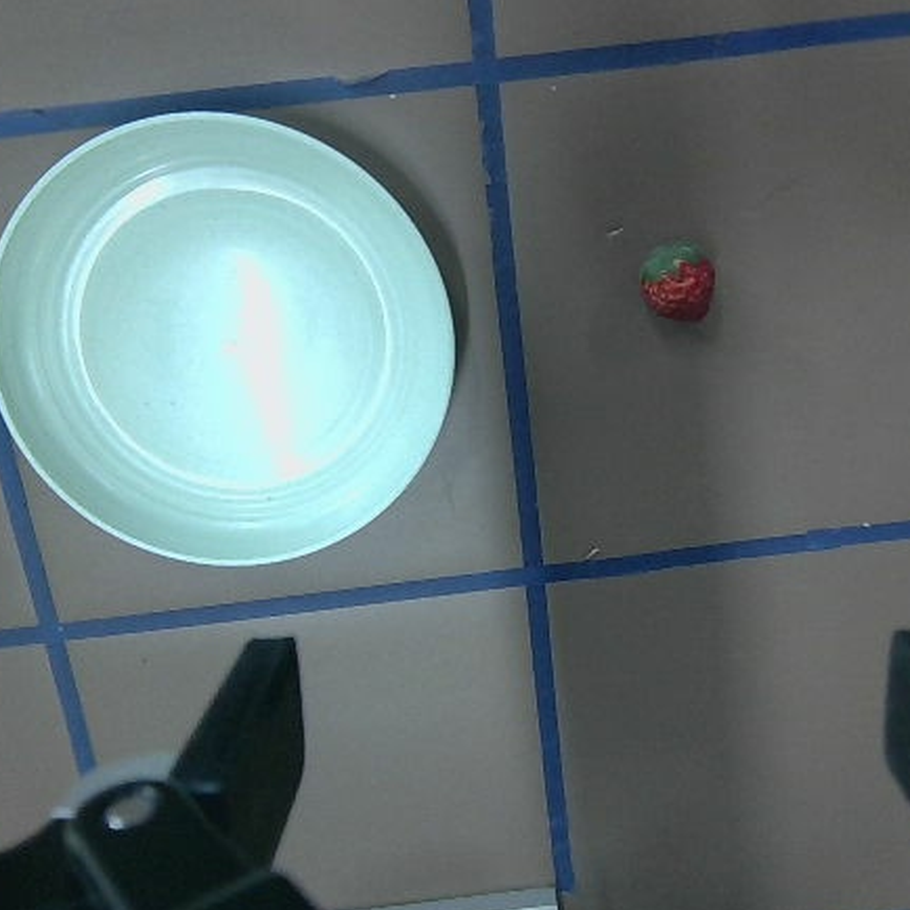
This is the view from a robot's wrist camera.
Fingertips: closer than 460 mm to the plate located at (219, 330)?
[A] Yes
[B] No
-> A
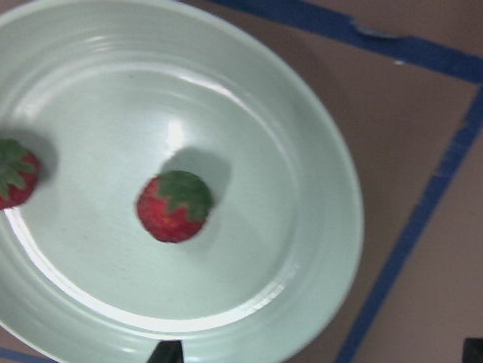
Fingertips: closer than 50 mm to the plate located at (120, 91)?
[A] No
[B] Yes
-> A
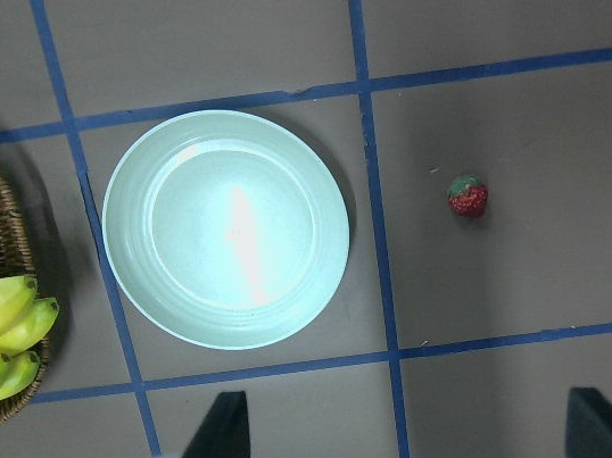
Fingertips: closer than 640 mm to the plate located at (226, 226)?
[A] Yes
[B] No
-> A
